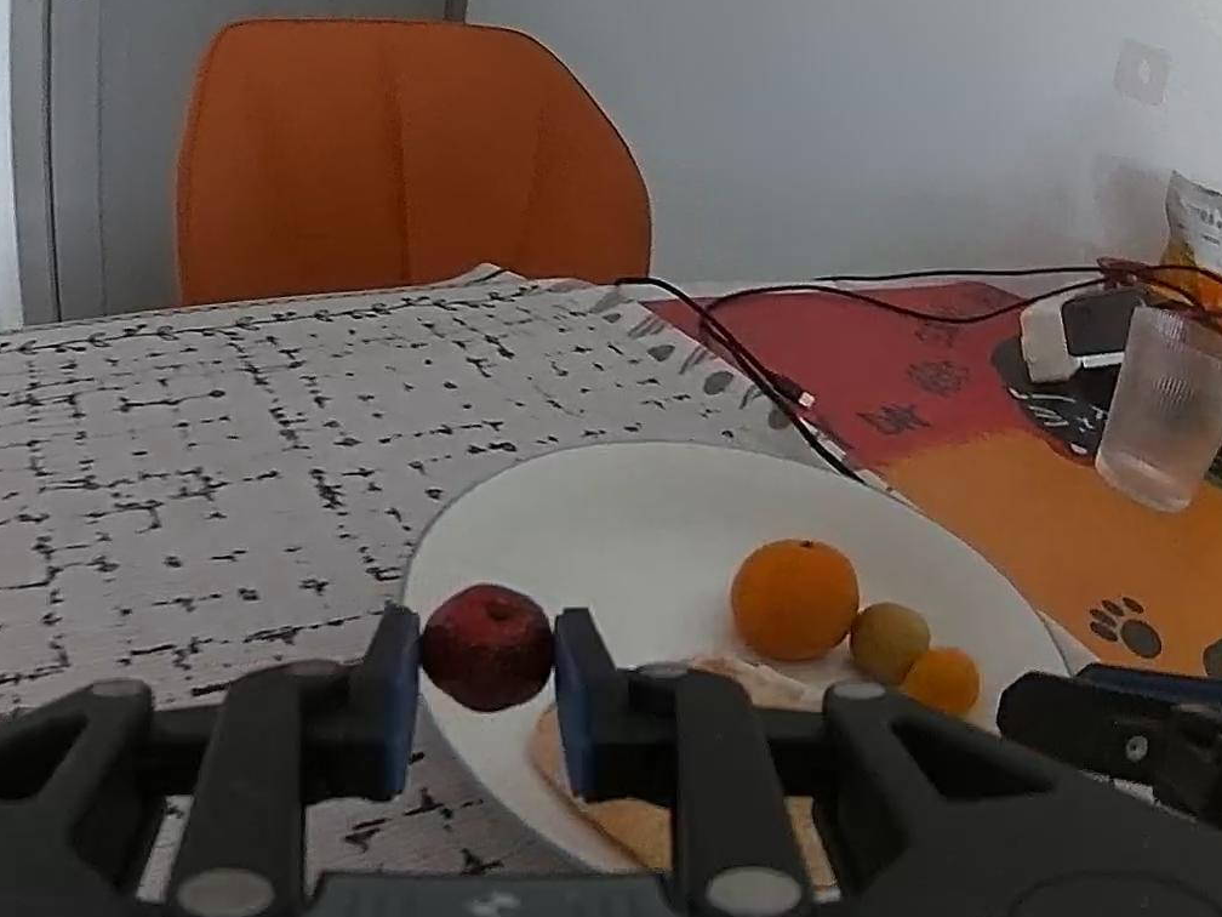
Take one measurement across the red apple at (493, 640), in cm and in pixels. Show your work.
Actual span ~ 2.0 cm
Opposite edges: (452, 699), (525, 597)
Span in pixels = sqrt((525 - 452)**2 + (699 - 597)**2) = 125 px
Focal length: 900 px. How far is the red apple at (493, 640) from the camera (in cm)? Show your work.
Depth = focal length * actual span / span in pixels = 900 * 2.0 / 125 = 14.4 cm
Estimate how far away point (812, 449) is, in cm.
40.9
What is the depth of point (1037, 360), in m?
0.56
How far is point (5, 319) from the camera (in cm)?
152.3
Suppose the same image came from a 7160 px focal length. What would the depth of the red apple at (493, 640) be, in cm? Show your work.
Depth = focal length * actual span / span in pixels = 7160 * 2.0 / 125 = 114.6 cm
